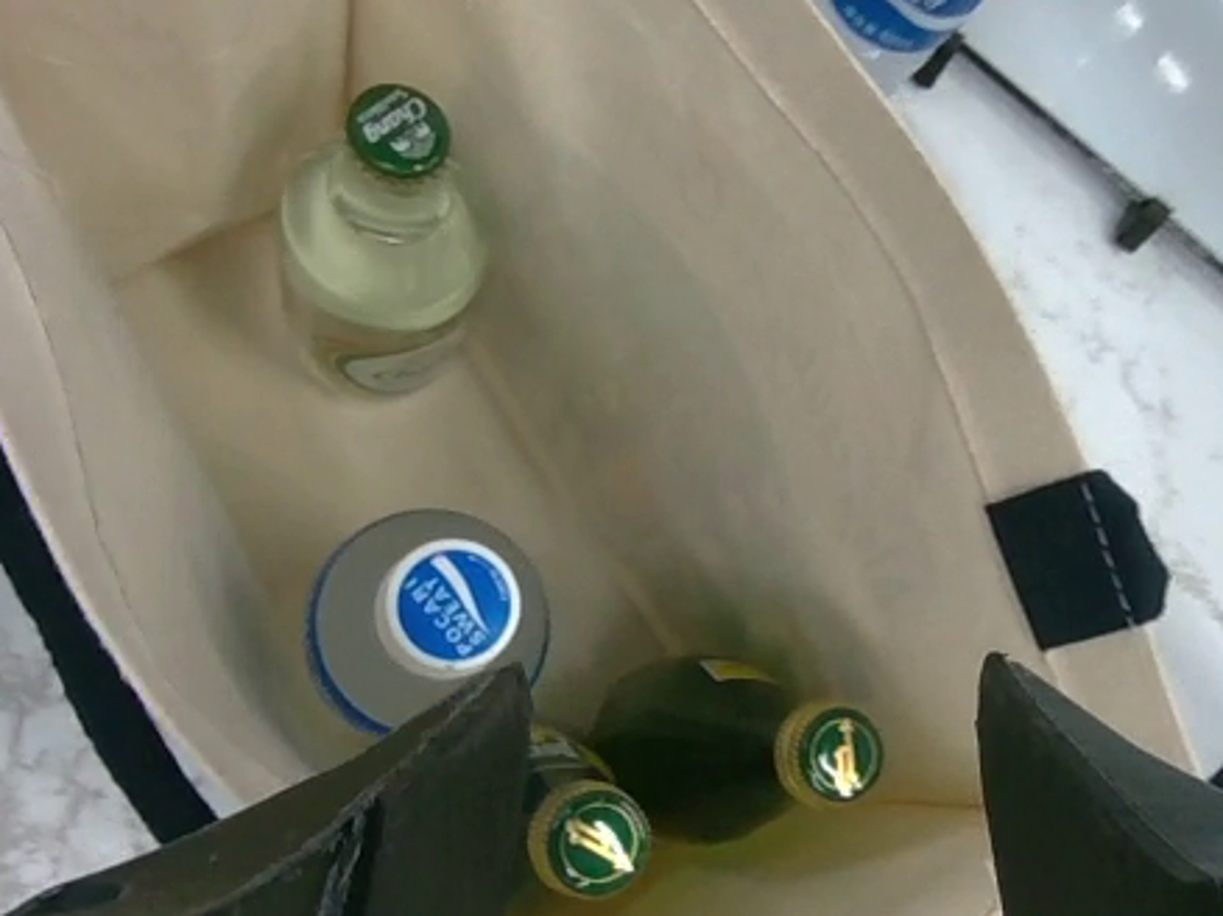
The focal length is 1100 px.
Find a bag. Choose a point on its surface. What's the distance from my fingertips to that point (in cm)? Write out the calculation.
Where the fingertips would meet: pixel (749, 694), depth ~ 14.9 cm
Bag: pixel (749, 392), depth ~ 32.8 cm
Forward = object depth - fingertip depth = 32.8 - 14.9 = 17.9 cm
Right of the fingertips ~ -0.2 cm
Down from the fingertips ~ -6.8 cm
Distance = sqrt(forward**2 + right**2 + down**2) = sqrt(17.9**2 + (-0.2)**2 + (-6.8)**2) = 19.1 cm
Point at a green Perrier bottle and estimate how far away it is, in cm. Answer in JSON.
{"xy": [587, 830], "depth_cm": 26.2}
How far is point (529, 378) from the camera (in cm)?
42.7
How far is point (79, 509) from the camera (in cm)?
18.3
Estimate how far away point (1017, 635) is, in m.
0.271
